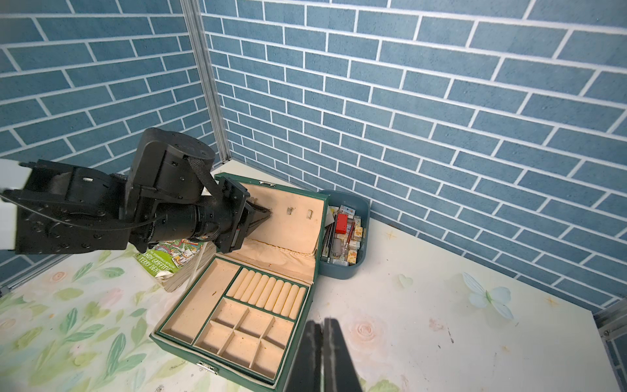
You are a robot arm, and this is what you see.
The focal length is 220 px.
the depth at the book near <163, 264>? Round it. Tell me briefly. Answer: Relative to the camera, the book near <163, 264> sits at a depth of 48 cm.
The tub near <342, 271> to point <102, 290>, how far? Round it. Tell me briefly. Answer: The 3D distance between the tub near <342, 271> and point <102, 290> comes to 52 cm.
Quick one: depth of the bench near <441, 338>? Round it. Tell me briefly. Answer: The bench near <441, 338> sits 44 cm from the camera.
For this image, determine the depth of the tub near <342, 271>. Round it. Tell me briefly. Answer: The tub near <342, 271> appears at a camera distance of 50 cm.
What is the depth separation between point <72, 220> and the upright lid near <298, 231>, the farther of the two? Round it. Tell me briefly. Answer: The extra depth of the upright lid near <298, 231> over point <72, 220> is 25 cm.
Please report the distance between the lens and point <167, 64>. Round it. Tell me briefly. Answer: The z-distance from the camera to point <167, 64> is 65 cm.
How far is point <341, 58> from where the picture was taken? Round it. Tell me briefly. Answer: From where the picture was taken, point <341, 58> is about 51 cm away.
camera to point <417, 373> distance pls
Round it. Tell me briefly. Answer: In this image, the depth of point <417, 373> is roughly 40 cm.
